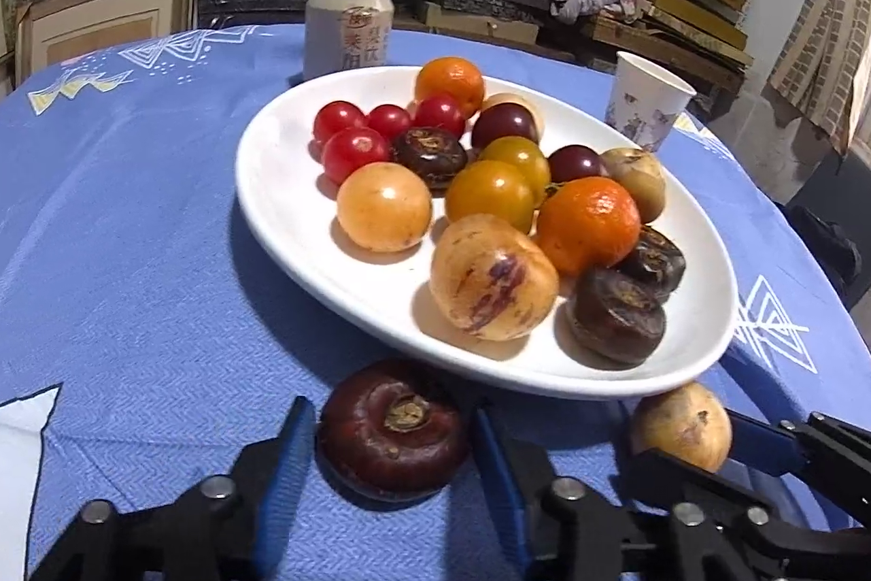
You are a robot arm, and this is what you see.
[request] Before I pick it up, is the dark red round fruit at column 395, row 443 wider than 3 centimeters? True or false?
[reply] true
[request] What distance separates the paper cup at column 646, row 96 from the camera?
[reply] 24.8 centimeters
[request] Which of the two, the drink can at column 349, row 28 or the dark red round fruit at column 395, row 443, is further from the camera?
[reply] the drink can
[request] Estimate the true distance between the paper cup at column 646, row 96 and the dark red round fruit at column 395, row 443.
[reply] 31.2 centimeters
